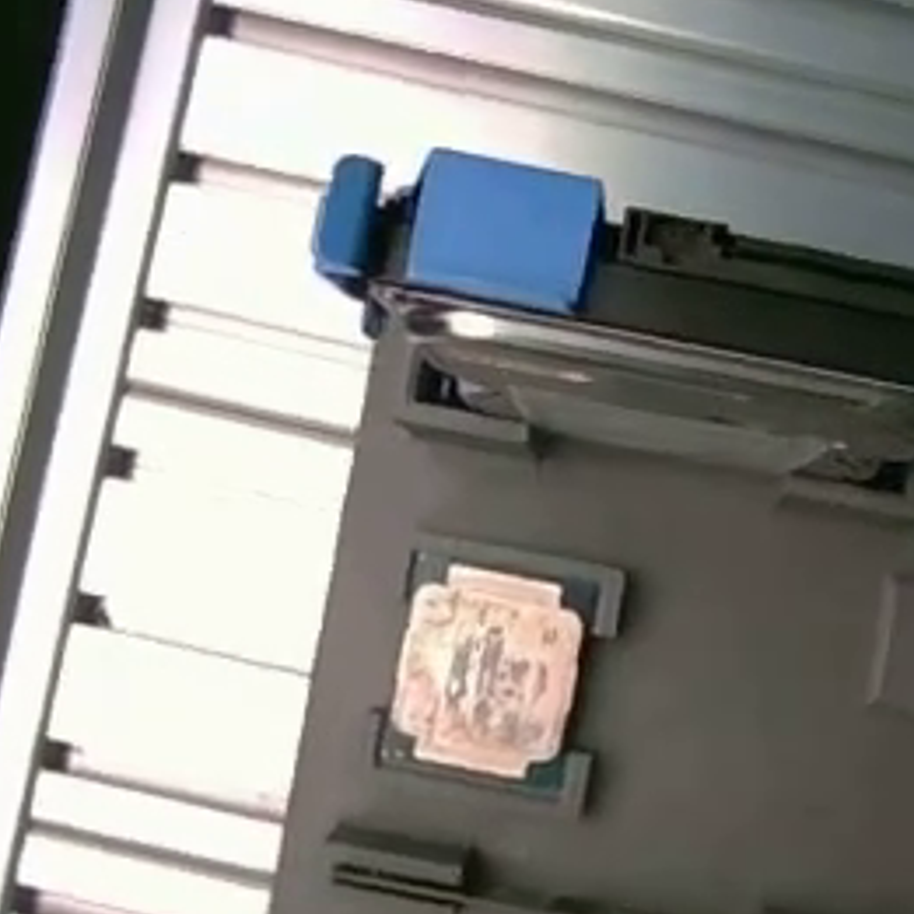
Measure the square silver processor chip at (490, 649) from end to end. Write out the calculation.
Real size ≈ 4.9 cm
Opposite edges: (470, 768), (504, 575)
Apparent size = √((504 - 470)² + (768 - 575)²) = 196 px
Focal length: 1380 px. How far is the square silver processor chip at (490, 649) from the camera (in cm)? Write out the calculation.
Depth = focal length × real size / apparent size = 1380 × 4.9 / 196 = 34.5 cm
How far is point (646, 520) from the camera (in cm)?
35.2
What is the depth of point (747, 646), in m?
0.352
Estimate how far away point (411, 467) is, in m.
0.354
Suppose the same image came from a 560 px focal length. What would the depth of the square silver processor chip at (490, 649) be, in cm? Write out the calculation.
Depth = focal length × real size / apparent size = 560 × 4.9 / 196 = 14.0 cm
